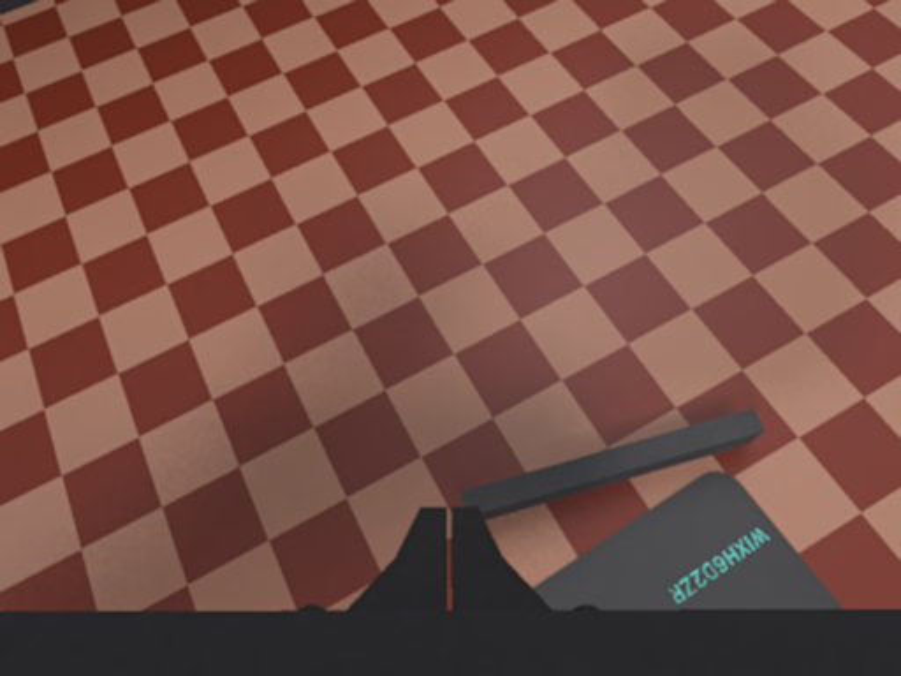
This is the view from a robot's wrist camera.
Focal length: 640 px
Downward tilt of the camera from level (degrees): 64°
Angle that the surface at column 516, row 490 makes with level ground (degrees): 1°
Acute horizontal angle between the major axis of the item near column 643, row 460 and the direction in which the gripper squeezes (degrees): 15°
